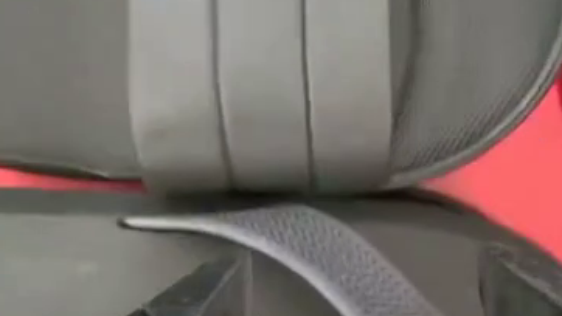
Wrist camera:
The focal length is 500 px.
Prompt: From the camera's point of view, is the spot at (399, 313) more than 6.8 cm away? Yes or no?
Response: Yes

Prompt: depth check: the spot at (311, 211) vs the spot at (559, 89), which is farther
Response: The spot at (559, 89)

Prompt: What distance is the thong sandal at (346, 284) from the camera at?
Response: 13.7 cm

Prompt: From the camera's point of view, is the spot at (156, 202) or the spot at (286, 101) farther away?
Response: The spot at (156, 202)

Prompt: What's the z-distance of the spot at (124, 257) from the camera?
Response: 15.0 cm

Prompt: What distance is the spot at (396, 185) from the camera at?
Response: 15.4 cm

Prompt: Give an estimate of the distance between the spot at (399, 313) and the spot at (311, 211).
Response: 3.9 cm

